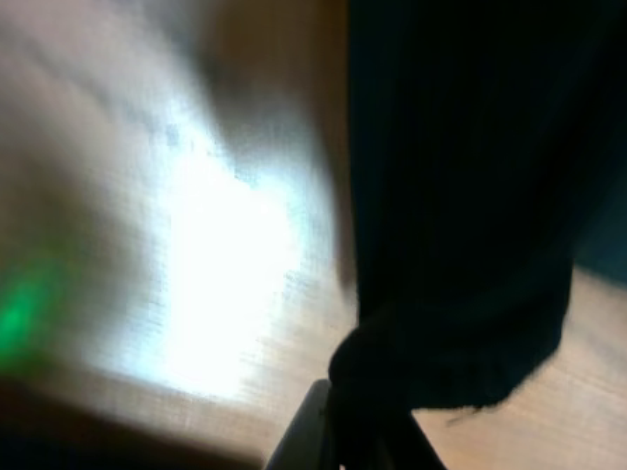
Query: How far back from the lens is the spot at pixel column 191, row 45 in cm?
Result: 7.4
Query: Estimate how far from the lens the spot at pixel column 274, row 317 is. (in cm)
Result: 11.0
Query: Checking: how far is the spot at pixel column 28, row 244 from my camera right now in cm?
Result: 9.9
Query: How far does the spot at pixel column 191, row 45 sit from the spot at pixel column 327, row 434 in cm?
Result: 6.4
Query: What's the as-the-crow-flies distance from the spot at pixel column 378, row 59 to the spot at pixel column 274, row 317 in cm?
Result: 6.4
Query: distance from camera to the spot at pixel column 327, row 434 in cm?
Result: 6.9
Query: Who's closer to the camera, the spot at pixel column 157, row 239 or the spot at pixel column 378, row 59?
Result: spot at pixel column 378, row 59
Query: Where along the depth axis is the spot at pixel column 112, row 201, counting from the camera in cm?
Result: 9.2
